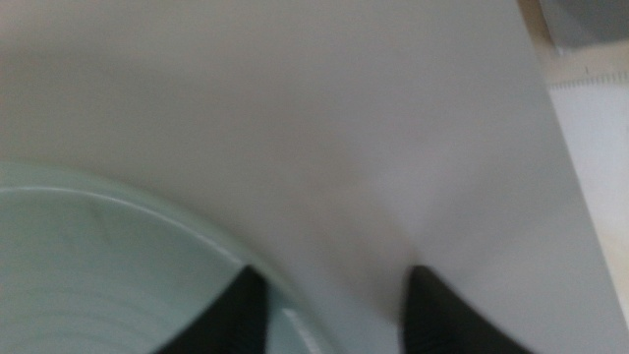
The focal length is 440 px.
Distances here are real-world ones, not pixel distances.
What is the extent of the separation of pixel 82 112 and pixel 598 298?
141 mm

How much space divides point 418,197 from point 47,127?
98mm

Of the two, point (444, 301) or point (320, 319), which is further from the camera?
point (320, 319)

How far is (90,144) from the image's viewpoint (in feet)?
0.386

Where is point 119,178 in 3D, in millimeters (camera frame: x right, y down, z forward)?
(-51, 0, 120)

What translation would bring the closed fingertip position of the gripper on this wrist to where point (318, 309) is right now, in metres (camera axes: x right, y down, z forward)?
(-0.004, 0.003, 0.002)

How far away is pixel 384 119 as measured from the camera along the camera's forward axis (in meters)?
0.108

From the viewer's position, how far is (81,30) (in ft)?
0.368

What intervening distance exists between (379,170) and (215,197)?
43mm

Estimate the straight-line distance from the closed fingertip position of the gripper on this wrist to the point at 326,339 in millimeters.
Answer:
13

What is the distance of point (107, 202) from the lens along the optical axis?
12.0cm

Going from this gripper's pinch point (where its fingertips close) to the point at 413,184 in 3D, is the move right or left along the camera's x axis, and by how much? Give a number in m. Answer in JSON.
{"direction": "right", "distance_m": 0.019}

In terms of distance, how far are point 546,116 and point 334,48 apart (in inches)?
2.06

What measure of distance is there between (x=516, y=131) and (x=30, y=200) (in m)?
0.127

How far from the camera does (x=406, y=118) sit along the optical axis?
10.7 centimetres

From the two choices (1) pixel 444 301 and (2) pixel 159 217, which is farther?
(2) pixel 159 217

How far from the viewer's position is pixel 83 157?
0.120 metres

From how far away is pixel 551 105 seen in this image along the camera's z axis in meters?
0.105

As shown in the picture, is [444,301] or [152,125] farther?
[152,125]

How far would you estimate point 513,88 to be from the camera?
0.104 metres

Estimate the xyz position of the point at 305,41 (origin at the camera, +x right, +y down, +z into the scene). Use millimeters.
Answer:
(-1, -33, 106)

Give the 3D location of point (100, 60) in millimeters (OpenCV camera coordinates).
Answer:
(-53, -30, 113)

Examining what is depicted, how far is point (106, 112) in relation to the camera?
0.380 feet
